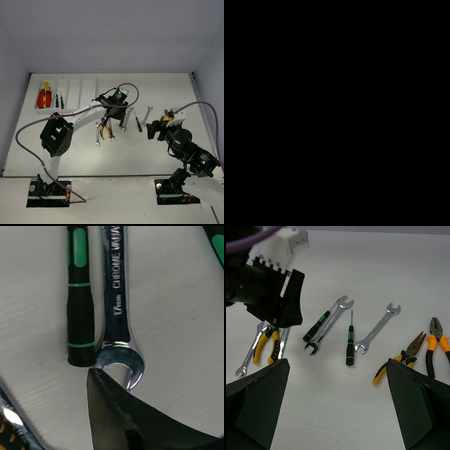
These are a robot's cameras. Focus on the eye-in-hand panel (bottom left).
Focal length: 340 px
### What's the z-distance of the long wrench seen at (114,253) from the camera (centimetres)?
Maybe 19.5 cm.

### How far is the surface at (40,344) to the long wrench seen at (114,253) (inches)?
2.7 in or so.

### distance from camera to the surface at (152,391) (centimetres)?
23.0 cm.

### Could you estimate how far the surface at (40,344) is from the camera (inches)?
8.0 in from the camera.

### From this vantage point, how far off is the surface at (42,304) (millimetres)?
It's roughly 197 mm from the lens.

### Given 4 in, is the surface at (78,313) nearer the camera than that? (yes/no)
No

